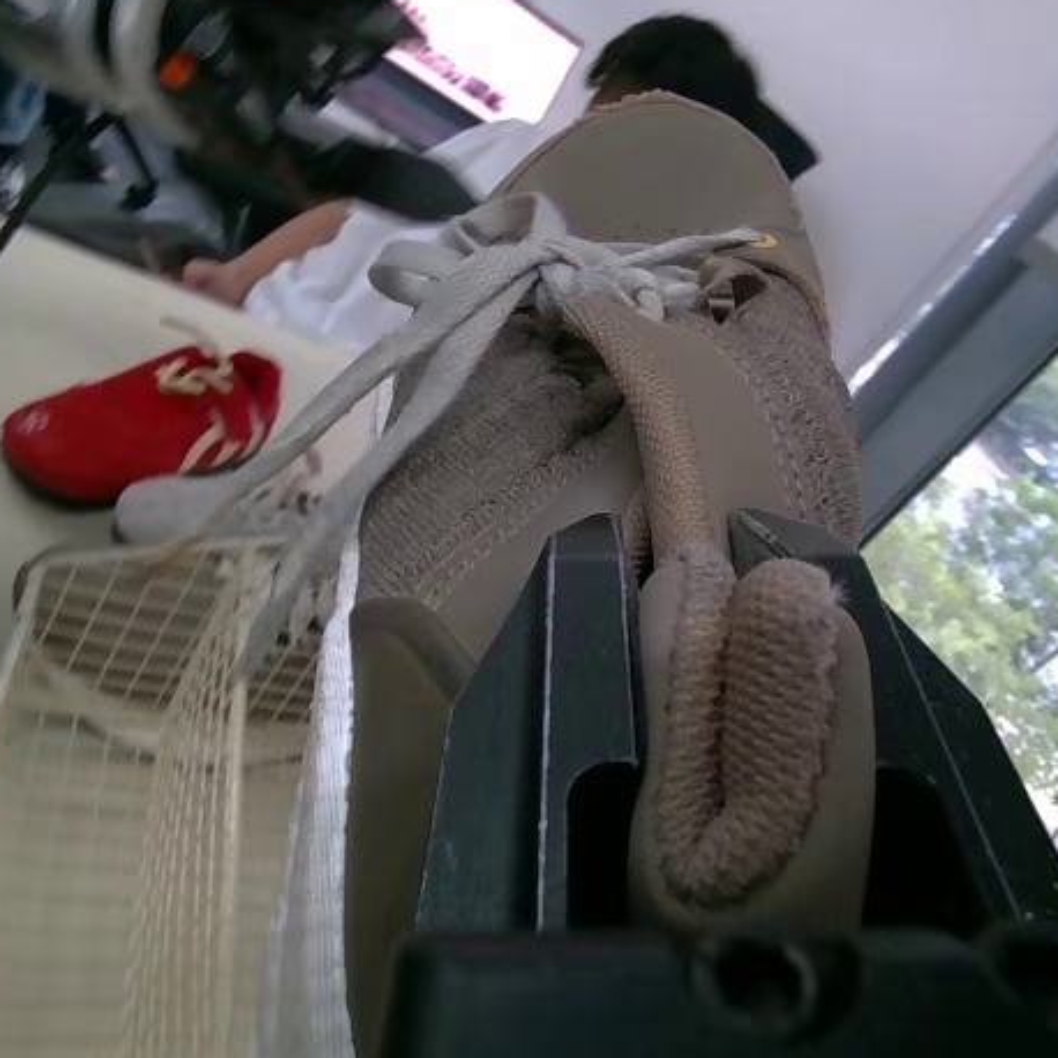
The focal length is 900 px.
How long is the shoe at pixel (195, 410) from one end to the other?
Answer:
Judging from the image, the shoe at pixel (195, 410) is about 5.9 inches long.
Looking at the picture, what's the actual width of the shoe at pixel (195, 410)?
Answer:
A gripper closing on the shoe at pixel (195, 410) needs an opening of about 2.4 inches.
